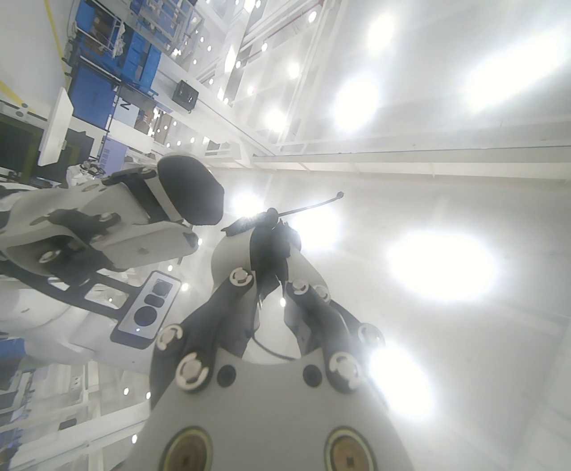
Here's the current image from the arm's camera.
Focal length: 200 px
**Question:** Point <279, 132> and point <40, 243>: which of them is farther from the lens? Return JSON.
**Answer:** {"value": "point <279, 132>"}

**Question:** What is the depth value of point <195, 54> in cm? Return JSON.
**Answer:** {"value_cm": 514}

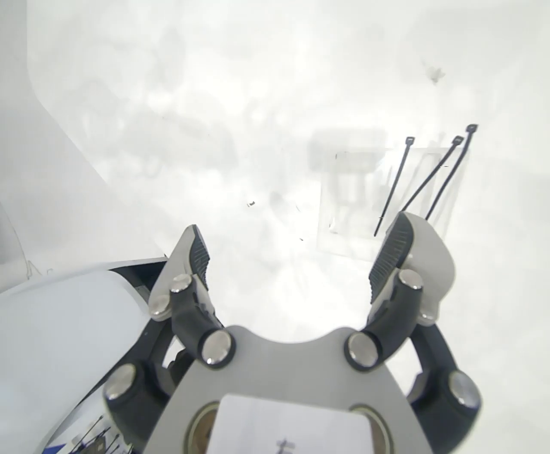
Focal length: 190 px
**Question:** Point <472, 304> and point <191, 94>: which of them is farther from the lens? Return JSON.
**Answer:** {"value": "point <191, 94>"}

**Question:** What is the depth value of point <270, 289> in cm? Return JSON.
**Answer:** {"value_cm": 27}

